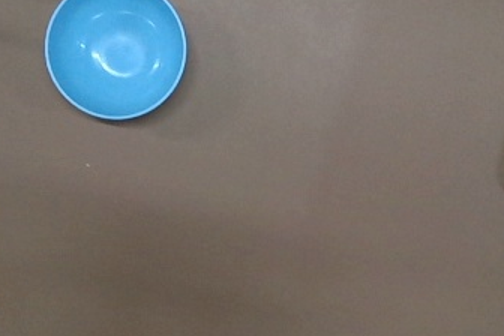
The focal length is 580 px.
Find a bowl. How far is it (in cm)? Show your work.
Pixel: (116, 45)
Endpoints: (45, 48), (185, 48)
Apparent span = 185 - 45 = 140 px
Physical span: about 13.4 cm
Distance = focal length * physical span / apparent span = 580 * 13.4 / 140 = 55.5 cm
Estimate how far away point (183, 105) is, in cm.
60.7
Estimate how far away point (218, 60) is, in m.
0.604
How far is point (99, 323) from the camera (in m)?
0.622
